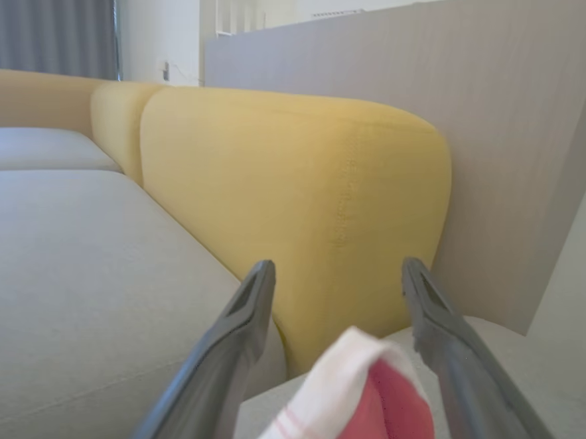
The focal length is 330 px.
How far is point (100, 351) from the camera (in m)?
0.38
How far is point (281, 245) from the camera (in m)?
0.54
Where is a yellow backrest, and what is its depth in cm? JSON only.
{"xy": [301, 179], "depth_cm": 48.6}
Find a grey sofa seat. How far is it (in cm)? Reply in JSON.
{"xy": [72, 294], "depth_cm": 44.8}
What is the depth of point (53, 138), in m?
1.56
